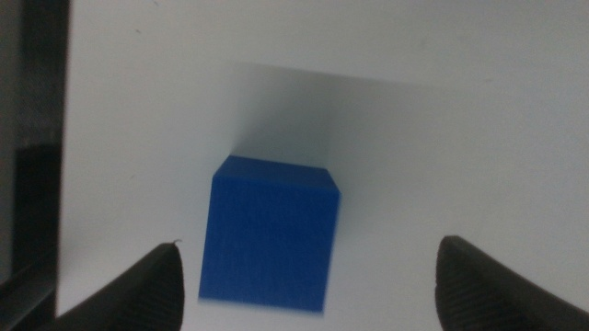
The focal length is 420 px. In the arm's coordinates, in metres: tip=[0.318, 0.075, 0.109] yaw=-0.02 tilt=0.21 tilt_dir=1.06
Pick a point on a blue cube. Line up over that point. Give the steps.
Blue cube: at (271, 233)
Spot straight below the gripper: (292, 222)
Gap right in the picture ≈ -0.008 m
Gap up in the picture ≈ -0.004 m
Picture right, in the arm's axes = (cos(yaw), sin(yaw)) = (cos(-0.02), sin(-0.02)) = (1.000, -0.020)
Picture up, in the arm's axes = (-sin(yaw), cos(yaw)) = (0.020, 1.000)
Move = gap right * picture right + gap up * picture up = -0.008 * (1.000, -0.020) + (-0.004) * (0.020, 1.000) = (-0.008, -0.004) m
Goal = tip + move = (0.318, 0.075) + (-0.008, -0.004) = (0.310, 0.071) m
Distance to move = sqrt((-0.008)^2 + (-0.004)^2) = 0.009 m
Lined up before the move (within 0.02 m)? 0.009 < 0.02, so yes
